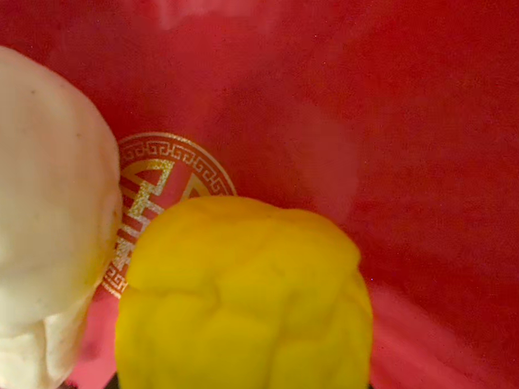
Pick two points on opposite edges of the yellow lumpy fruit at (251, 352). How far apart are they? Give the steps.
Real span: about 5.2 cm
Opposite edges: (115, 352), (371, 352)
Span in pixels = 371 - 115 = 256 px
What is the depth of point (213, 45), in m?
0.12
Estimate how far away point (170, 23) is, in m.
0.12
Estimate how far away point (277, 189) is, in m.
0.12
